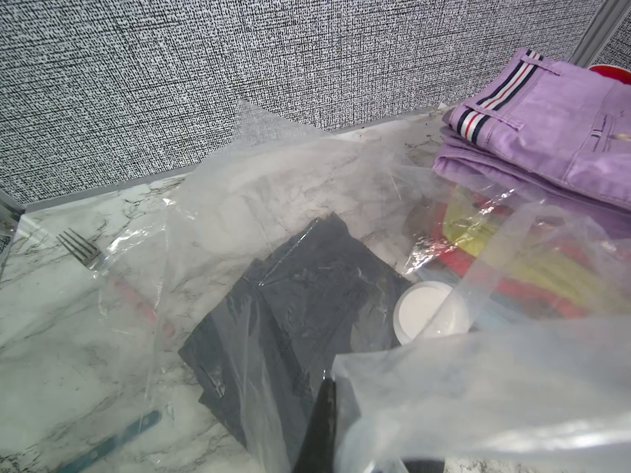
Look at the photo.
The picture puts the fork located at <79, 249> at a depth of 38 centimetres.
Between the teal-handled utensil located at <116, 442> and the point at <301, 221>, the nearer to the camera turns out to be the teal-handled utensil located at <116, 442>.
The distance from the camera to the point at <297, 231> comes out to 38 centimetres.
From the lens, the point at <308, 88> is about 47 centimetres away.
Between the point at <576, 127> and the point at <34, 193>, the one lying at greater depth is the point at <34, 193>.
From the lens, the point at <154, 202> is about 42 centimetres away.
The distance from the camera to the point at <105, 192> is 45 centimetres.
